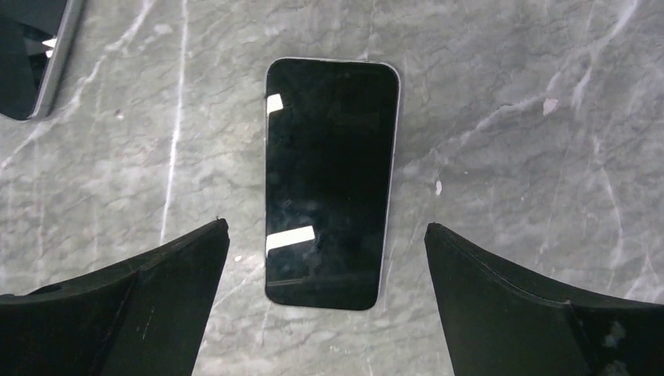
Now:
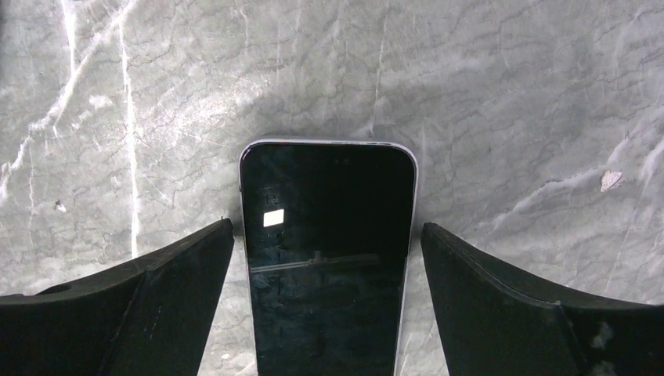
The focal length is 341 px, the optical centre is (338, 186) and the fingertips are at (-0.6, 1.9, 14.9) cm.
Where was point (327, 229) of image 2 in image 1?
[330, 133]
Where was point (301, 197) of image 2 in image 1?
[311, 103]
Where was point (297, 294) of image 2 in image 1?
[304, 191]
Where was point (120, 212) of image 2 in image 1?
[166, 121]
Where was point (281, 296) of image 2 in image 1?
[290, 192]
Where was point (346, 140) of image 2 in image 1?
[347, 60]
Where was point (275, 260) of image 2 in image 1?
[287, 158]
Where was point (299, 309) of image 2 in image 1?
[304, 205]
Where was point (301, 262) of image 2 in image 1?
[308, 161]
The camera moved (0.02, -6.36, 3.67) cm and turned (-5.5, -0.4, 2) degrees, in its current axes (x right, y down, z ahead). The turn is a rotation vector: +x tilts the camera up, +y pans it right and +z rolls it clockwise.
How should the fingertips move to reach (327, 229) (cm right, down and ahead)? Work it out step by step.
Same point in image 1: (330, 133)
Lens distortion: small
With the camera's turn undone = (330, 133) rotated by (5.5, 0.4, -2) degrees = (330, 99)
Shift in y = 99 - 229 = -130 px
Pixels from centre = 99 - 186 = -87 px
Depth = (focal length * move down - pixels from centre * move ahead) / shift = (341 * (-6.36) - (-87) * 3.67) / (-130) = (-2168.76 - (-319.29)) / (-130) = -1849.47 / (-130) = 14.2 cm
Right of the camera = (x - centre x) * depth / focal length = (327 - 338) * 14.2 / 341 = -0.5 cm
Down from the camera = (y - centre y) * depth / focal length = (229 - 186) * 14.2 / 341 = 1.8 cm
Offset = (right, down, depth) - fingertips = (-0.5, 1.8, 14.2) - (-0.6, 1.9, 14.9) = (0.1, -0.1, -0.7) cm
Is that point where the fingertips would close? yes
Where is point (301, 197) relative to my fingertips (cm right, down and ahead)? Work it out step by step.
Same point in image 1: (311, 103)
Lens distortion: small
With the camera's turn undone = (311, 103) rotated by (5.5, 0.4, -2) degrees = (309, 68)
Shift in y = 68 - 197 = -129 px
Pixels from centre = 68 - 186 = -118 px
Depth = (focal length * move down - pixels from centre * move ahead) / shift = (341 * (-6.36) - (-118) * 3.67) / (-129) = (-2168.76 - (-433.06)) / (-129) = -1735.7 / (-129) = 13.5 cm
Right of the camera = (x - centre x) * depth / focal length = (301 - 338) * 13.5 / 341 = -1.5 cm
Down from the camera = (y - centre y) * depth / focal length = (197 - 186) * 13.5 / 341 = 0.4 cm
Offset = (right, down, depth) - fingertips = (-1.5, 0.4, 13.5) - (-0.6, 1.9, 14.9) = (-0.9, -1.5, -1.4) cm
Is that point where the fingertips would close? no
